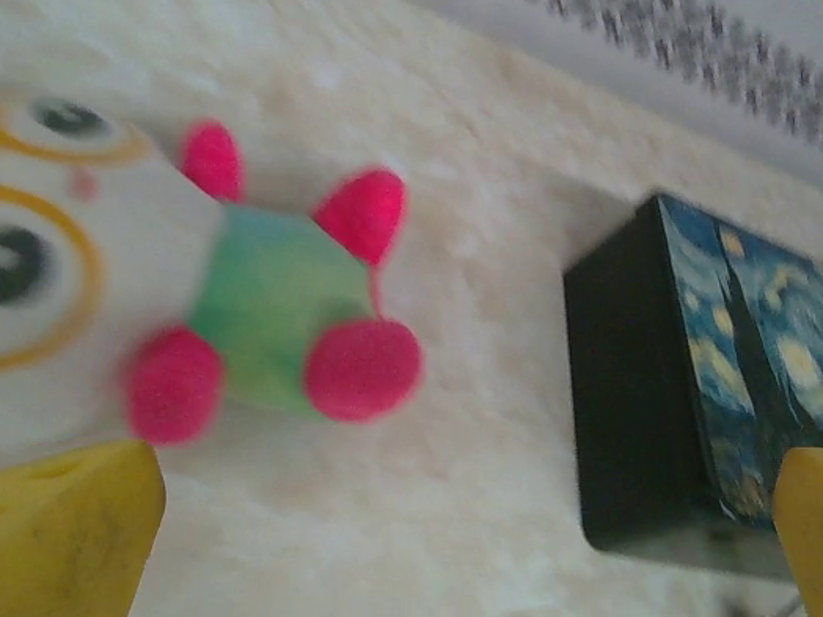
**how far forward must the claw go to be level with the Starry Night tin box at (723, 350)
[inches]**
roughly 7 in

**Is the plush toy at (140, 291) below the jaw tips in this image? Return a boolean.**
false

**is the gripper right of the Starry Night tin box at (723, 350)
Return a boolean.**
false

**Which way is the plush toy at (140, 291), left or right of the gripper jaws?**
left

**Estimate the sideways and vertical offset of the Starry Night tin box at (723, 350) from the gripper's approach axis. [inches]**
right: 5 in, then down: 4 in

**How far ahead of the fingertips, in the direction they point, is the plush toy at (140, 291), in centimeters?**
roughly 10 cm

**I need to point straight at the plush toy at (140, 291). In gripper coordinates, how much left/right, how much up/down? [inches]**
left: 4 in, then down: 1 in

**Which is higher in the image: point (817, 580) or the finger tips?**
the finger tips

